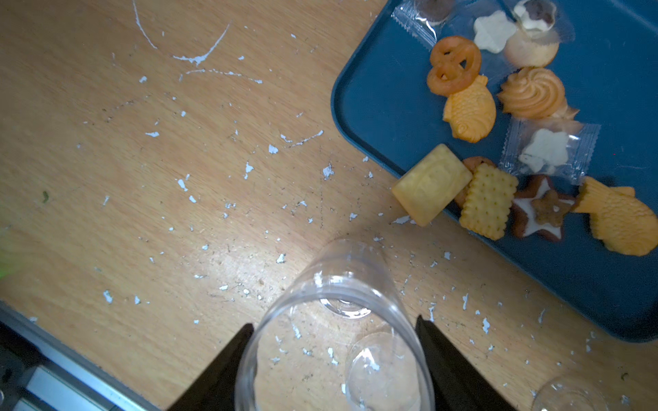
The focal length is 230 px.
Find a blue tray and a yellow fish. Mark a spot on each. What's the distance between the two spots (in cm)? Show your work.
Blue tray: at (387, 110), depth: about 19.1 cm
Yellow fish: at (469, 112), depth: about 17.5 cm
Gap in the image plane: about 5.9 cm
Depth gap = 19.1 - 17.5 = 1.6 cm
Straight-line distance = sqrt(gap in the image plane^2 + depth gap^2) = sqrt(5.9^2 + 1.6^2) = 6.1 cm
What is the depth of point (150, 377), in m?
0.192
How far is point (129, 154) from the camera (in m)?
0.197
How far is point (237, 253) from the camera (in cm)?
19.3
